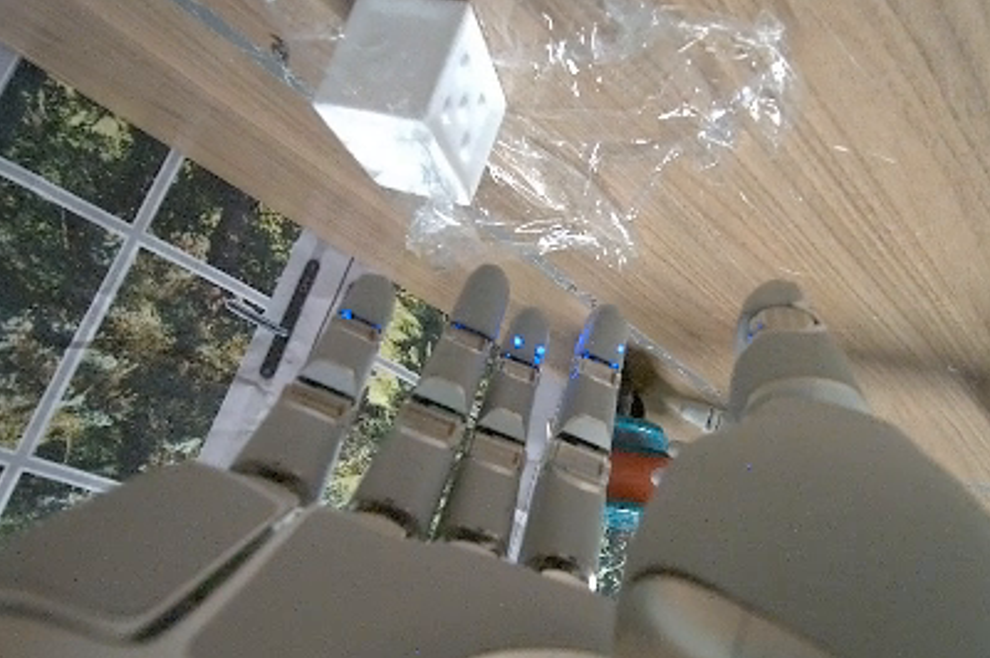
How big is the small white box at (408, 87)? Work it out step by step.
Actual size ≈ 7.4 cm
Opposite edges: (333, 60), (500, 121)
Size in the image = √((500 − 333)² + (121 − 60)²) = 178 px
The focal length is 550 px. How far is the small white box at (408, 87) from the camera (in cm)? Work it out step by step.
Distance from the camera = focal length × actual size ÷ size in the image = 550 × 7.4 ÷ 178 = 22.9 cm
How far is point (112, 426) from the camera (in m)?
0.487
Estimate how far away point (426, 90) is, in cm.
21.4
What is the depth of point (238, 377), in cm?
54.1
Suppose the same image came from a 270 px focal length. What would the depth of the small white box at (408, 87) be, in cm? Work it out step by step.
Distance from the camera = focal length × actual size ÷ size in the image = 270 × 7.4 ÷ 178 = 11.2 cm
